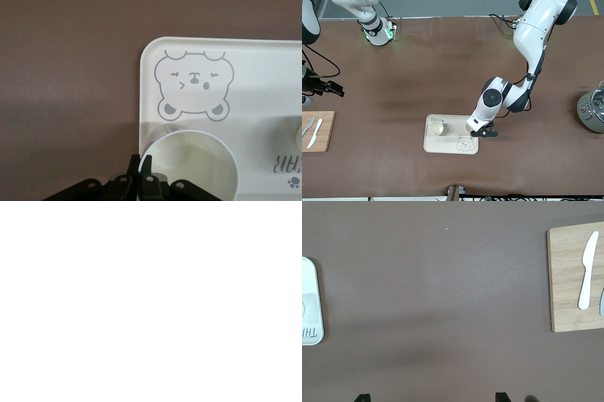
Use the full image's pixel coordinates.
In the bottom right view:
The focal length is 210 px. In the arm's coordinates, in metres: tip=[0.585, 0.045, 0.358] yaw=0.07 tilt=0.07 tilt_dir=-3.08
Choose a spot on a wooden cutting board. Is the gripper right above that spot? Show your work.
Wooden cutting board: at (565, 297)
Spot straight below the gripper: (451, 326)
Offset right in the image ≈ 0.268 m
Offset up in the image ≈ 0.069 m
Image right, in the arm's axes = (cos(yaw), sin(yaw)) = (cos(0.07), sin(0.07)) = (0.998, 0.070)
Image up, in the arm's axes = (-sin(yaw), cos(yaw)) = (-0.070, 0.998)
Move = offset right × image right + offset up × image up = 0.268 × (0.998, 0.070) + 0.069 × (-0.070, 0.998) = (0.263, 0.088) m
Goal = tip + move = (0.585, 0.045) + (0.263, 0.088) = (0.848, 0.133) m
Length of the move = √(0.263² + 0.088²) = 0.277 m
Lined up (within 0.02 m)? 0.277 ≥ 0.02, so no
